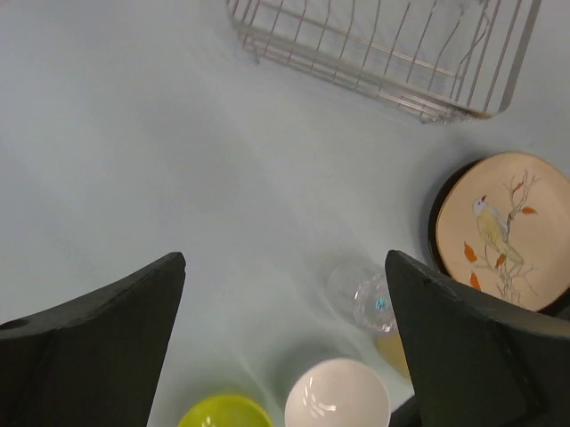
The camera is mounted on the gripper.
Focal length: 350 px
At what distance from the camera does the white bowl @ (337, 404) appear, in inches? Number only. 17.0
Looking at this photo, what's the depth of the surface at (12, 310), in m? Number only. 0.402
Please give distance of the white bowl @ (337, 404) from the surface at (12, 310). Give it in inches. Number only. 16.0
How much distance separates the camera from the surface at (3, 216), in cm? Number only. 40.4
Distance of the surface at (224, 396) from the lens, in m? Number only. 0.400
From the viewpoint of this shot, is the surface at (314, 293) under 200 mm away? No.
